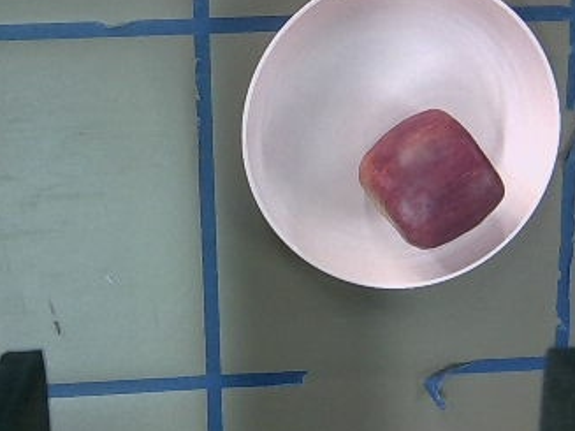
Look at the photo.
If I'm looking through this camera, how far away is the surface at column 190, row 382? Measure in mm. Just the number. 555
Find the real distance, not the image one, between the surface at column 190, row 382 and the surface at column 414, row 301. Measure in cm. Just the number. 15.9
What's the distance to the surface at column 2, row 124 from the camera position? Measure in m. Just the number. 0.500
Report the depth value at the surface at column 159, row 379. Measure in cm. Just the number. 55.2
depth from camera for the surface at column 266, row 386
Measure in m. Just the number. 0.562
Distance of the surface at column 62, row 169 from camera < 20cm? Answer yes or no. No.
